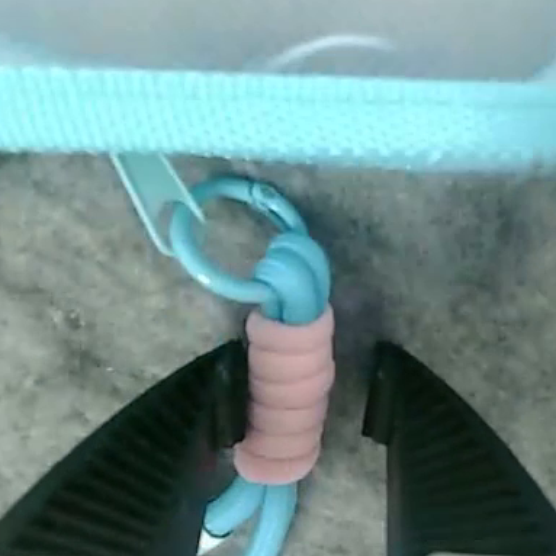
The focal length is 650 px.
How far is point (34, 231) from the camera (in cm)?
11.4
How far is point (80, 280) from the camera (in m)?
0.117
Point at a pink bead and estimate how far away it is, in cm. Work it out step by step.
Pixel: (286, 401)
Endpoints: (249, 391), (328, 398)
Apparent span = √((328 - 249)² + (398 - 391)²) = 79 px
Physical span ≈ 1.4 cm
Distance from the camera = focal length · physical span / apparent span = 650 · 1.4 / 79 = 11.5 cm
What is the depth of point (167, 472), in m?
0.095
